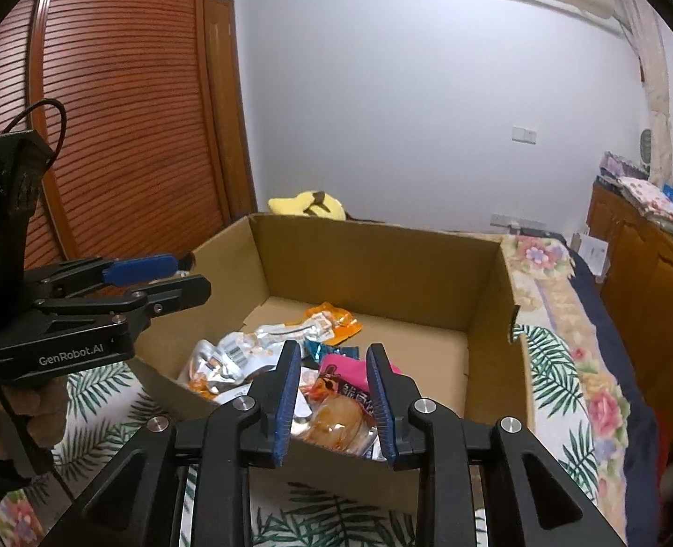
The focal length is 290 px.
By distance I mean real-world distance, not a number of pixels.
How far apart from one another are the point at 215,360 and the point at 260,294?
14.8cm

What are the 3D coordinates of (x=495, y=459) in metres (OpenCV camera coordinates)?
(0.046, 0.053, 0.061)

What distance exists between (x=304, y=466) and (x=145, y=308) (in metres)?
0.124

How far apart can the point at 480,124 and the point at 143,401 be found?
1.969 metres

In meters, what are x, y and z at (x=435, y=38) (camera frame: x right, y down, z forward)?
(0.607, -1.436, 1.242)

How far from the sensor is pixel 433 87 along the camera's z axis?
1.432 m

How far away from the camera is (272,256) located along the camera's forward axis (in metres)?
0.376

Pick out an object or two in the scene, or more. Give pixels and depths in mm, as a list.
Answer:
- open cardboard box (378,274): 330 mm
- pink packet (340,368): 233 mm
- bun packet (340,419): 195 mm
- slatted wooden door (120,106): 579 mm

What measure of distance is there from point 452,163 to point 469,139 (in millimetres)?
203

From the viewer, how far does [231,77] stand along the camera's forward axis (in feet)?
5.357

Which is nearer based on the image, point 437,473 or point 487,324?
point 437,473

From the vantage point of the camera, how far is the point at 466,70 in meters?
1.299

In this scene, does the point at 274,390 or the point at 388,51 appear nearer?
the point at 274,390

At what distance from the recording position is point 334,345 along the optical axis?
32.1 cm

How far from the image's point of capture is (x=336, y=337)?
12.91 inches

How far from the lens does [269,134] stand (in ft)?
6.395

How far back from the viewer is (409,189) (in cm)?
186.2

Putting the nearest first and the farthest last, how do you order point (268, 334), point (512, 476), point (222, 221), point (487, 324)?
point (512, 476) → point (487, 324) → point (268, 334) → point (222, 221)
